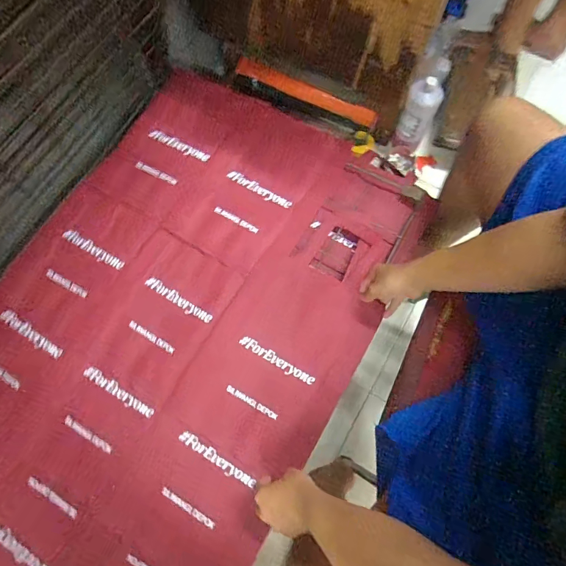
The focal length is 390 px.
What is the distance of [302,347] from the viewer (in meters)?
0.692

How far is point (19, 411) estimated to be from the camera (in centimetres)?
67.6

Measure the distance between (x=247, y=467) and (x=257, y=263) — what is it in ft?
1.167

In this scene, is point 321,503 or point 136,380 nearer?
point 321,503

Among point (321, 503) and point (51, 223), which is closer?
point (321, 503)

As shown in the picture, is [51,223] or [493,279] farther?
[51,223]

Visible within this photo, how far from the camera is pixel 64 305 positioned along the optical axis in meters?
0.728

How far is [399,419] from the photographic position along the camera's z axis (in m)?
0.493

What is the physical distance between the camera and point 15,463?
25.28 inches

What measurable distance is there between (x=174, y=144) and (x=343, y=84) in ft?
1.672

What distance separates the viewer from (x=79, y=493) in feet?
2.047

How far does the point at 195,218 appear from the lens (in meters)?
0.763

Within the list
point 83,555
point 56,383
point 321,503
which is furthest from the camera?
point 56,383

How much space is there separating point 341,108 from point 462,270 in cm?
80.2

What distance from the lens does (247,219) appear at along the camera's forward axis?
29.95 inches

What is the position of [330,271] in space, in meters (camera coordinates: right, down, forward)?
(0.092, -0.022, 0.750)

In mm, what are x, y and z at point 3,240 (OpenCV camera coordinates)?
(-655, -99, 903)

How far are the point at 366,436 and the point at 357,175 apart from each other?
1.998ft

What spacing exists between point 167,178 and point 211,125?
153mm

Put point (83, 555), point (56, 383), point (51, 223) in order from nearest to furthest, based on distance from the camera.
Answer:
point (83, 555), point (56, 383), point (51, 223)

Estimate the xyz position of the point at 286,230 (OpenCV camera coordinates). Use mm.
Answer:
(8, -104, 767)

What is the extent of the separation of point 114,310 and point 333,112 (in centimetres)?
85.4

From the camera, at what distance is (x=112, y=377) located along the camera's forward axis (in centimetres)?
68.1
